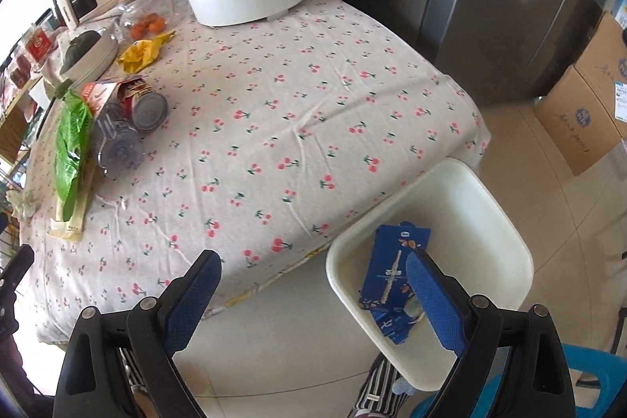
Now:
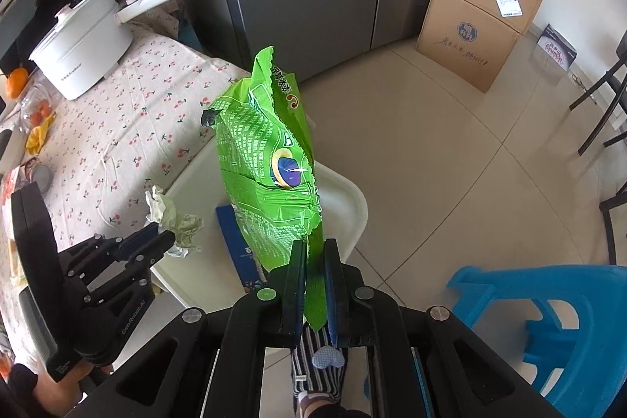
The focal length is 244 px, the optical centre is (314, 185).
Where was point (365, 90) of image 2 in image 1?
[493, 139]
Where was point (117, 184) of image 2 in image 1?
[334, 181]
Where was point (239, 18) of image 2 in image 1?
[439, 30]
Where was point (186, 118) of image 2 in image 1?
[437, 138]
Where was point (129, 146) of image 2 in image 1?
[350, 134]
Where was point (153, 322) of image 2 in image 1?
[223, 306]
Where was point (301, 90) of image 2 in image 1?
hidden
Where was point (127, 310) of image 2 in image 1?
on the gripper
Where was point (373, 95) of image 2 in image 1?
[499, 147]
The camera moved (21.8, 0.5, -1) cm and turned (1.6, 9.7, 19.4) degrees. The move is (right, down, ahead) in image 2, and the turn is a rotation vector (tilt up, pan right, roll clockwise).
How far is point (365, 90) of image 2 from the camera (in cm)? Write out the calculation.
In image 1: (493, 139)
Lens distortion: too large to triangulate
Depth by eye ≈ 69.4 cm
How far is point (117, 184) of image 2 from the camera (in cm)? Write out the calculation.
In image 1: (334, 181)
Lens distortion: too large to triangulate
Depth by eye ≈ 22.3 cm
